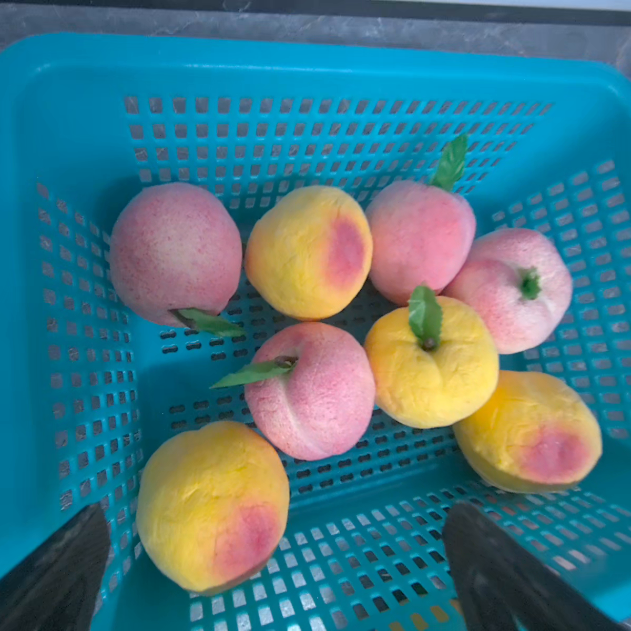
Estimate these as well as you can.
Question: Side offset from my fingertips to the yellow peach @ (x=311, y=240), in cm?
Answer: right: 1.9 centimetres

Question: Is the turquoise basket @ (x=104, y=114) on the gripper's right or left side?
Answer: left

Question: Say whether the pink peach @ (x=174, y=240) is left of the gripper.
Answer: yes

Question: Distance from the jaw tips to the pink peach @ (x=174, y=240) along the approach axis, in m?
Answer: approximately 0.103 metres

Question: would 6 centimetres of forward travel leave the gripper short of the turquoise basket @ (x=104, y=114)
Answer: yes

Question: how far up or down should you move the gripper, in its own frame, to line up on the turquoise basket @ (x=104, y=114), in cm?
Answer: up: 9.3 centimetres

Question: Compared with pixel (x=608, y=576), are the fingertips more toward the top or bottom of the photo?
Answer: top

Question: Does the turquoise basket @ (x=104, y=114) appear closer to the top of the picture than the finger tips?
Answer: yes

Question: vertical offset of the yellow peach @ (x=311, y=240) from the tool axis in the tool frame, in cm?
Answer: up: 3.9 centimetres

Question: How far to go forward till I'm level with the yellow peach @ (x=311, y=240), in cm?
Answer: approximately 11.9 centimetres

